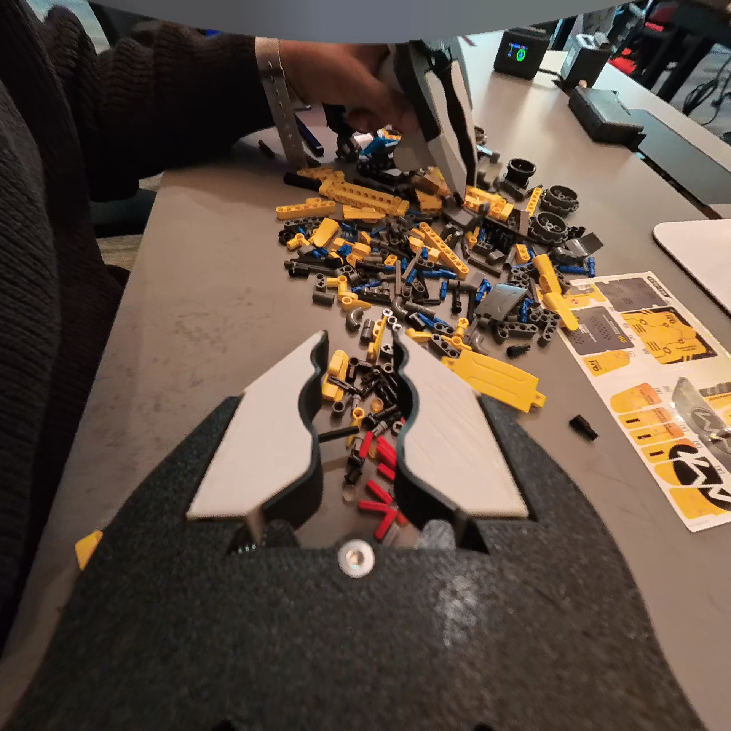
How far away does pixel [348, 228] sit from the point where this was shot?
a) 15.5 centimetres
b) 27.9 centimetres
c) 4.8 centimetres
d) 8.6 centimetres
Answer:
b)
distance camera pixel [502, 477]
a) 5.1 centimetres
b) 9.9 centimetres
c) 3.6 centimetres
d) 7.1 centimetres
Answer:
d)
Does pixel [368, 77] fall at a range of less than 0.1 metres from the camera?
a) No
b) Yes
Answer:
a)
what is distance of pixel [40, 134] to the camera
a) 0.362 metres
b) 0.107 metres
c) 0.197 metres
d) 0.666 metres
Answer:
c)
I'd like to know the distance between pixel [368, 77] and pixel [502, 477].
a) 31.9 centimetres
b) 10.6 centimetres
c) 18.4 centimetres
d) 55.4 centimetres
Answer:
a)
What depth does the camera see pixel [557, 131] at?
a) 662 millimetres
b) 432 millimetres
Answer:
b)
